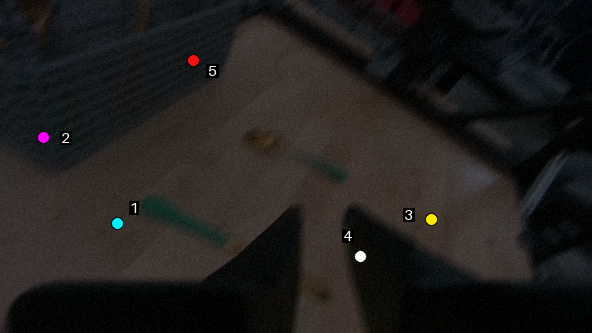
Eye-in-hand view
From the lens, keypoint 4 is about 0.086 m away.
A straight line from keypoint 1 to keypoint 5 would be 0.228 m long.
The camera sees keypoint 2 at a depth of 0.261 m.
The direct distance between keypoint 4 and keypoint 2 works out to 0.303 m.
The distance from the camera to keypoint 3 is 0.487 m.
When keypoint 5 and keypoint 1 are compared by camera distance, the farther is keypoint 5.
